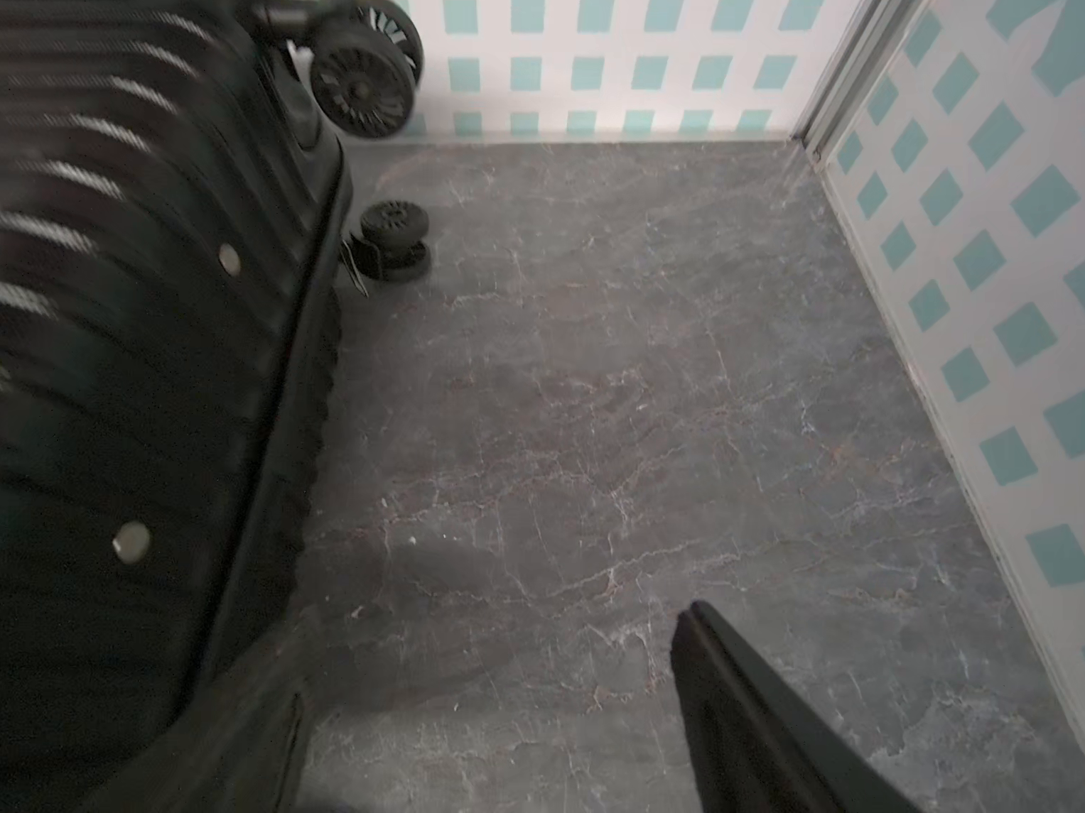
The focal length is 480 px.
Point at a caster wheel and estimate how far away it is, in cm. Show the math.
Position in the image: (359, 69)
Edges: (310, 72), (414, 88)
Span in the image = sqrt((414 - 310)^2 + (88 - 72)^2) = 105 px
True span ≈ 5.3 cm
Depth = focal length * true span / span in the image = 480 * 5.3 / 105 = 24.2 cm
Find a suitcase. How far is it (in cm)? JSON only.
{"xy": [89, 196], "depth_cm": 15.1}
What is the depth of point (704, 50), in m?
0.45
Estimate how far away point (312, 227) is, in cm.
25.4
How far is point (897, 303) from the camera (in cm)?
42.2
